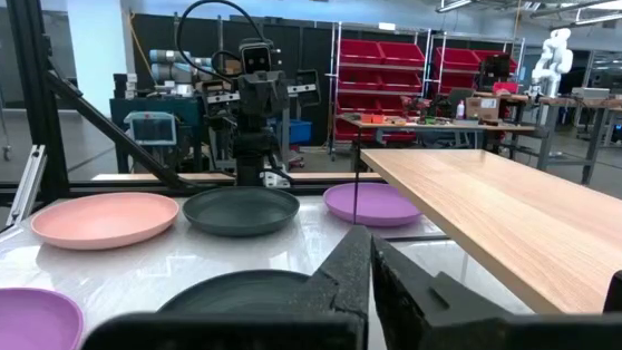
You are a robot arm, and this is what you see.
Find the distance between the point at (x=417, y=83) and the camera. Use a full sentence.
Seen from the camera, the point at (x=417, y=83) lies at a depth of 3.89 meters.
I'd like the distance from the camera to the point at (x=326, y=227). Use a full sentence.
From where the picture was taken, the point at (x=326, y=227) is about 0.58 meters away.
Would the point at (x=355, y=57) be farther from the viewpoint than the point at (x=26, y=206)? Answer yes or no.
Yes.
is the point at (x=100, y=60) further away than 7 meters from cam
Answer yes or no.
No.
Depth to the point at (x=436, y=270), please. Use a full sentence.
The point at (x=436, y=270) lies at roughly 0.46 meters from the camera.
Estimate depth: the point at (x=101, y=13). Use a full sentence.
In this image, the depth of the point at (x=101, y=13) is roughly 3.73 meters.
